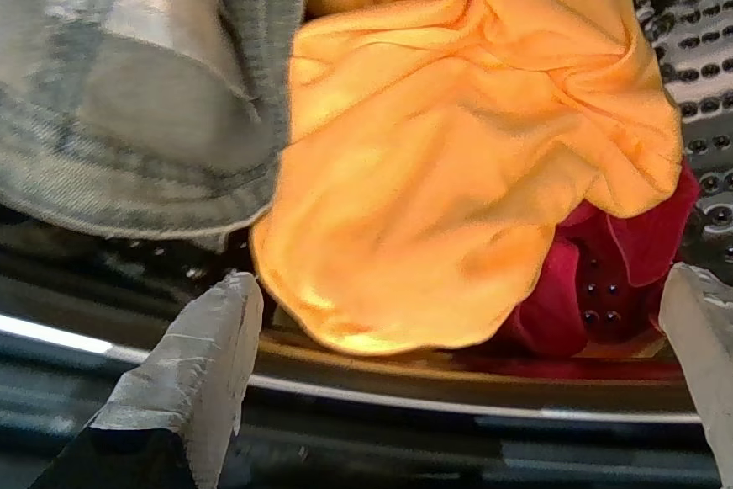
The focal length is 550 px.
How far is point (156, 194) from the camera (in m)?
0.162
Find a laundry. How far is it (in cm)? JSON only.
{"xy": [97, 108], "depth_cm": 14.5}
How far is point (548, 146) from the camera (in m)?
0.165
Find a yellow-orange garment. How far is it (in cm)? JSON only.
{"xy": [485, 112], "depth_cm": 15.9}
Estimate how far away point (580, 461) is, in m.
0.168
